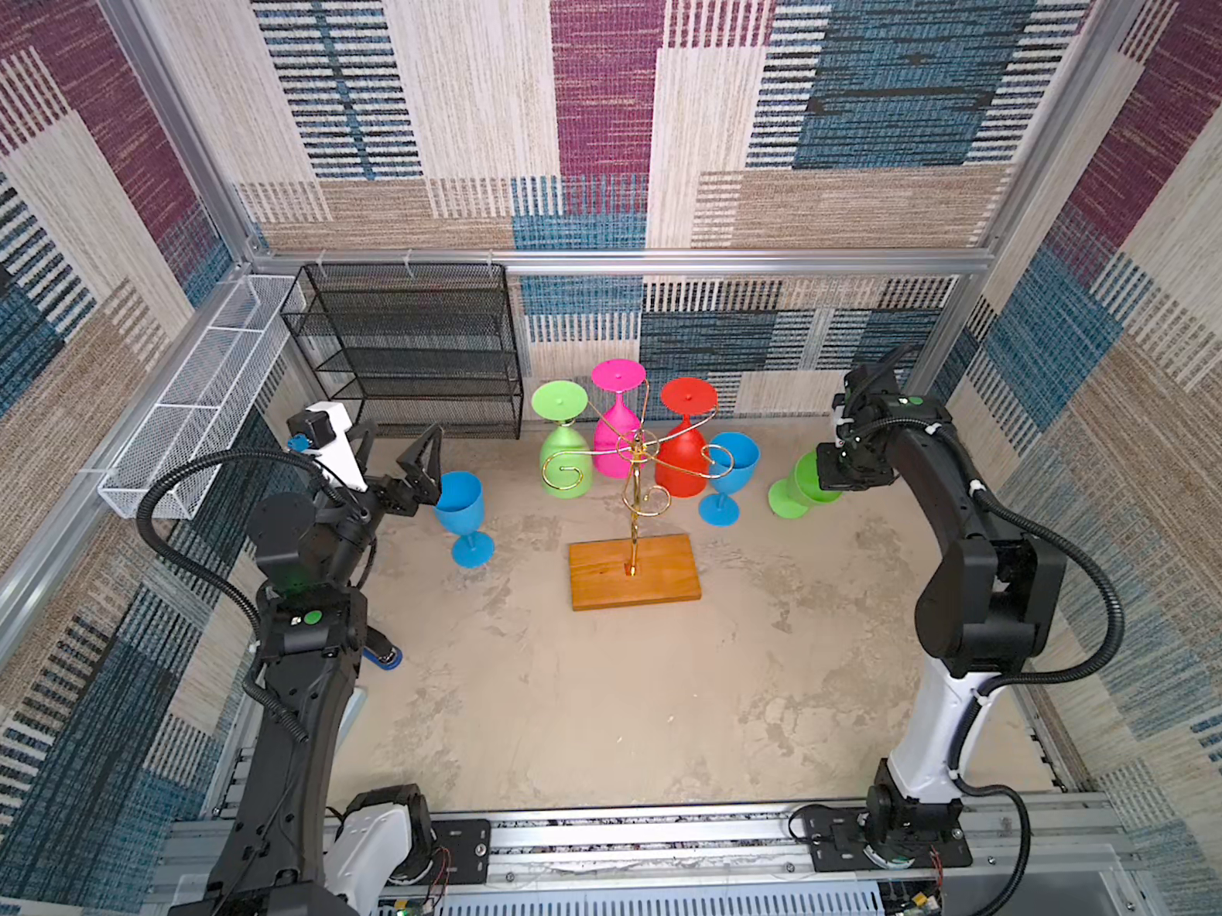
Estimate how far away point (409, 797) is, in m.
0.667
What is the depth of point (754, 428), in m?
1.248
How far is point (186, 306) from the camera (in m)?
0.827
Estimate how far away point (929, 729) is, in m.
0.607
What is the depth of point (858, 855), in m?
0.737
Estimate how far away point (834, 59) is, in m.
0.758
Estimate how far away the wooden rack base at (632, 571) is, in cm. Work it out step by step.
True size ≈ 22.0 cm
Opposite edges: (568, 577), (696, 565)
Size in the image = √((696 - 568)² + (577 - 565)²) = 129 px
Focal length ≈ 590 px
Distance from the camera = focal length × true size / size in the image = 590 × 22.0 / 129 = 100.6 cm
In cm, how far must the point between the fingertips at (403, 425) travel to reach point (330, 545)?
18.5
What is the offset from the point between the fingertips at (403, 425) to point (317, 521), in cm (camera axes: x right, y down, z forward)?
-2.0, 10.0, -16.6
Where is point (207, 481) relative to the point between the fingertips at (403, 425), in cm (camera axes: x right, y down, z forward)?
-24.4, 6.5, 2.5
